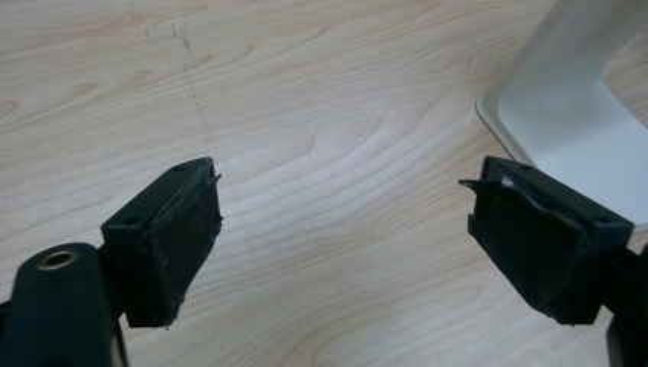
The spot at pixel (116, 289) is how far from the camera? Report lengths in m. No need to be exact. around 0.07m
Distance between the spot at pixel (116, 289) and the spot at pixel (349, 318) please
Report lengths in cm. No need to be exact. around 13cm
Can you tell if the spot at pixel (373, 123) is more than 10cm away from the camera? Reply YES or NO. YES
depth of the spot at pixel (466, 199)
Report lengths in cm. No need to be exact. around 22cm
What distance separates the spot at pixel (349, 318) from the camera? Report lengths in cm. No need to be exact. around 18cm
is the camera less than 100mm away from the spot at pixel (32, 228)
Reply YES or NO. NO
